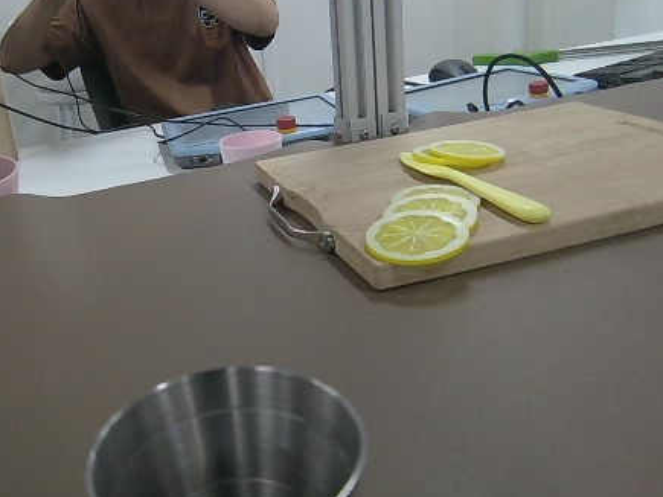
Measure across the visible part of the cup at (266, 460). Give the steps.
Physical size ≈ 8.2 cm
Edge pixels: (89, 460), (363, 460)
Size in the image = 363 - 89 = 274 px
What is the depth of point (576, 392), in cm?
30.1
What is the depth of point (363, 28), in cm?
64.6
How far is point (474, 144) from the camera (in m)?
0.567
